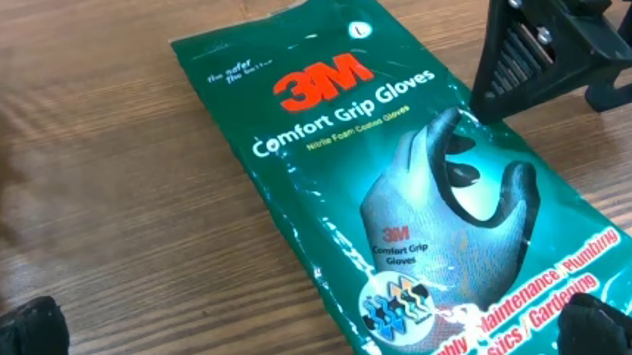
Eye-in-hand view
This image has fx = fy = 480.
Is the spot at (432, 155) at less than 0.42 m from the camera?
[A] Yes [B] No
A
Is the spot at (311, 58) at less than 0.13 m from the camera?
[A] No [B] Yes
A
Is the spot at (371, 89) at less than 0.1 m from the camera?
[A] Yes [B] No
B
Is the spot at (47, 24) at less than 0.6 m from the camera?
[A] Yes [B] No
A
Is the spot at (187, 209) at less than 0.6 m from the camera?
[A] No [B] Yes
B
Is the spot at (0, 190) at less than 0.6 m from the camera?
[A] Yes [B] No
A
